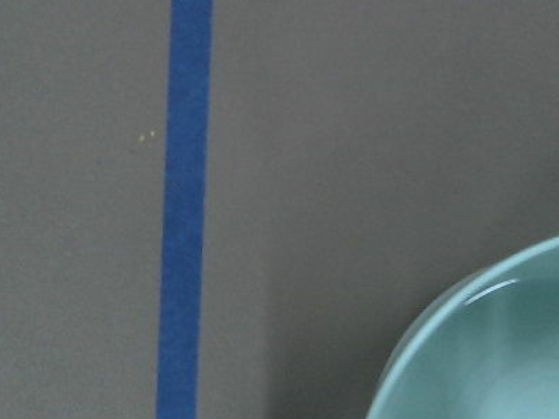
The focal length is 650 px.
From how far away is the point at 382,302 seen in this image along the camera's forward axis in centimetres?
16.8

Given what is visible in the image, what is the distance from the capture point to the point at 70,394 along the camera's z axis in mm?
168

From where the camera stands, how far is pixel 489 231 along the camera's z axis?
0.549 ft

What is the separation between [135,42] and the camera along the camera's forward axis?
0.541 ft

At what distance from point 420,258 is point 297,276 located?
33mm

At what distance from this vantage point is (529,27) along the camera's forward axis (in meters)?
0.165

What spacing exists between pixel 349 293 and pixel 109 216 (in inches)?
2.51

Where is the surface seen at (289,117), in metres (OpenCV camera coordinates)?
(0.003, -0.023, 0.166)

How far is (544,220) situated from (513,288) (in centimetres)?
2.0

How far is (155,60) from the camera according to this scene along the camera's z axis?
0.165 m

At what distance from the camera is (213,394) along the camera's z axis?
0.553 ft

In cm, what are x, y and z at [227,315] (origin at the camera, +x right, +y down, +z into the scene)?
(-1.3, 2.7, 16.8)

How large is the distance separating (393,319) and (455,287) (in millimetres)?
18

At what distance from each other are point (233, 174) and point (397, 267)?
0.049 meters

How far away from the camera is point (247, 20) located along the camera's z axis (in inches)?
6.49

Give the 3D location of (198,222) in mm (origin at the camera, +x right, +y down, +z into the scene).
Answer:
(-20, 3, 167)

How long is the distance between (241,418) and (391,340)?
0.044 meters

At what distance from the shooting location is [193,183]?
0.545 feet
